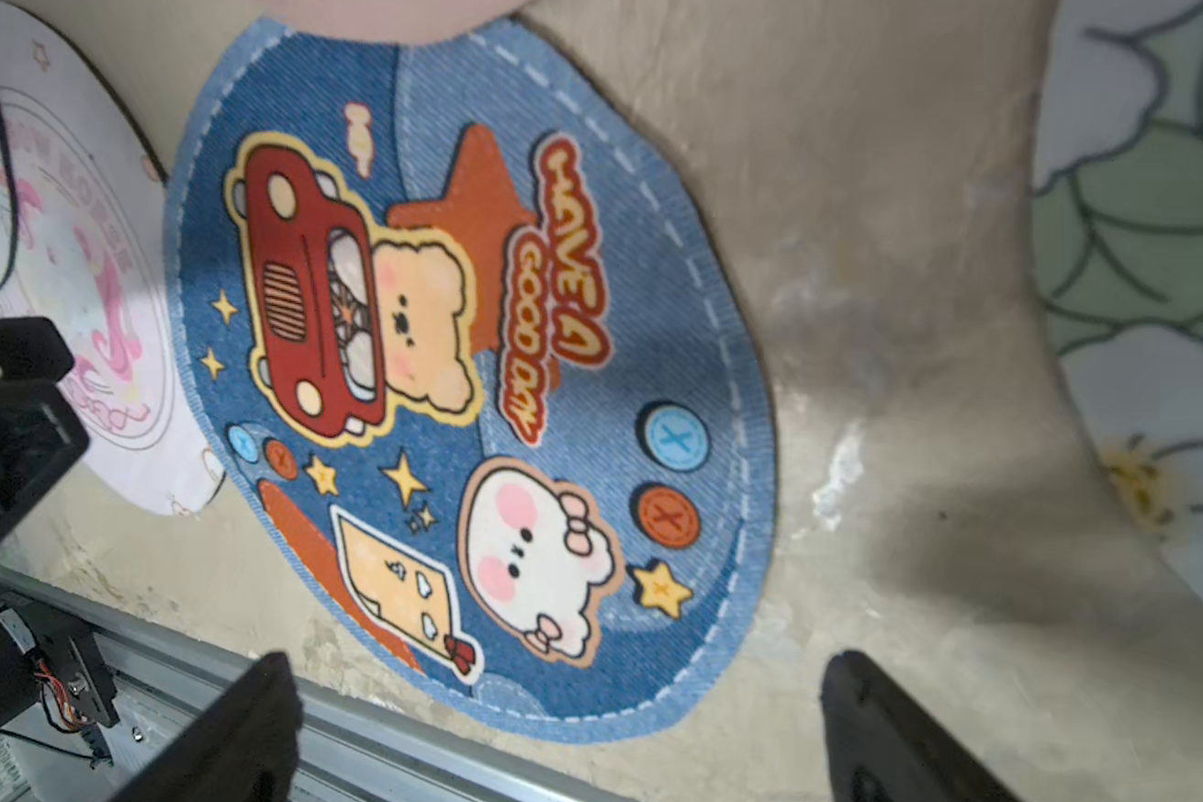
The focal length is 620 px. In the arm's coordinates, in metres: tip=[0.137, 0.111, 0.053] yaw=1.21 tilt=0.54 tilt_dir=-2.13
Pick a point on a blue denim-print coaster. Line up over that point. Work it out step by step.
Blue denim-print coaster: pixel (472, 379)
Spot straight below the gripper: (668, 539)
Gap right in the image ≈ -0.049 m
Gap up in the image ≈ 0.023 m
Image right, in the arm's axes = (cos(yaw), sin(yaw)) = (cos(1.21), sin(1.21)) = (0.353, 0.936)
Image up, in the arm's axes = (-sin(yaw), cos(yaw)) = (-0.936, 0.353)
Move = gap right × image right + gap up × image up = -0.049 × (0.353, 0.936) + 0.023 × (-0.936, 0.353) = (-0.039, -0.038) m
New position = tip + move = (0.137, 0.111) + (-0.039, -0.038) = (0.098, 0.073) m
Distance to move = √((-0.039)² + (-0.038)²) = 0.054 m
Lined up to begin with (within 0.02 m)? 0.054 ≥ 0.02, so no
